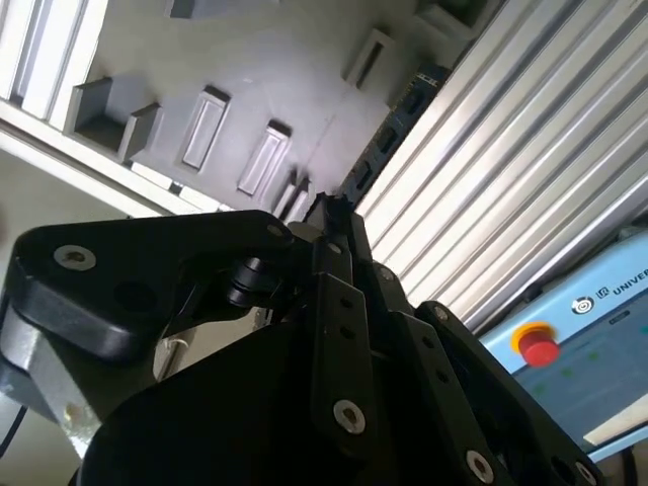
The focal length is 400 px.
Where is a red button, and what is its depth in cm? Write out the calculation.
Position in the image: (539, 349)
Edge pixels: (530, 332), (547, 364)
Span in the image = √((547 − 530)² + (364 − 332)²) = 36 px
Physical span ≈ 2.9 cm
Distance = focal length × physical span / span in the image = 400 × 2.9 / 36 = 32.2 cm
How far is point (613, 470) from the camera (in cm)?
178.2
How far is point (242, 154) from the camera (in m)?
0.289
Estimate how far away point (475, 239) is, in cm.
33.4
